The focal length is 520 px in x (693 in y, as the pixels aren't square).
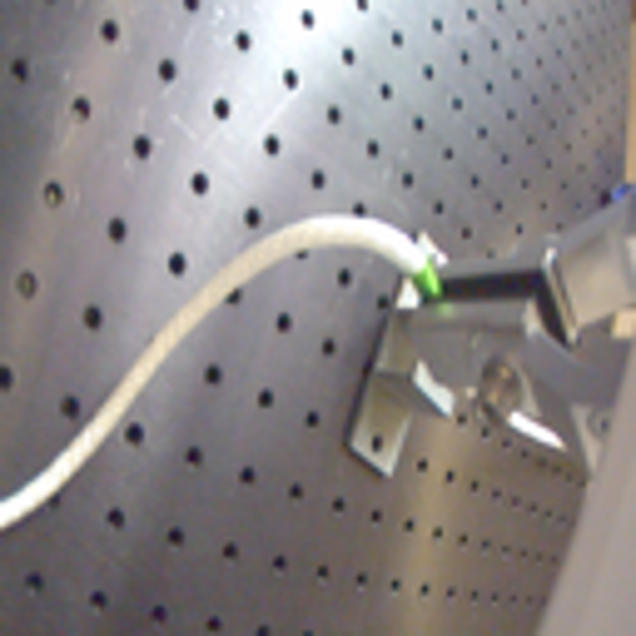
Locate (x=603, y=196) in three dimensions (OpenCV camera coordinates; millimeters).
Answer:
(238, -80, 395)

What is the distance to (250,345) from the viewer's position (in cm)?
20.7

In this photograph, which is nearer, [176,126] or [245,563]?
[176,126]

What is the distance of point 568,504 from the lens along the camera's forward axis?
372 mm

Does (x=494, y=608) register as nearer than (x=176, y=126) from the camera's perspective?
No

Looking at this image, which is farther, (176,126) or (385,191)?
(385,191)

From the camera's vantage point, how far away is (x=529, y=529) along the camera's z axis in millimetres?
336

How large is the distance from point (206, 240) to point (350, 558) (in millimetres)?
131

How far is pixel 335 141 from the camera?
0.229 metres

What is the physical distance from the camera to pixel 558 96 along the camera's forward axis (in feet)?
1.146

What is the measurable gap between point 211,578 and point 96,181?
123 millimetres

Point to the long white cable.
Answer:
[206,300]

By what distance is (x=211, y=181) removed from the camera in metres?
0.195

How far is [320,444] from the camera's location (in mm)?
229

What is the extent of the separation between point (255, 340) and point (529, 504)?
9.03 inches

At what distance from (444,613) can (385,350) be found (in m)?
0.134

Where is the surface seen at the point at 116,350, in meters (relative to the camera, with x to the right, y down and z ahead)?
(-0.073, 0.008, 0.175)

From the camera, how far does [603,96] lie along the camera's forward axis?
40.0 cm
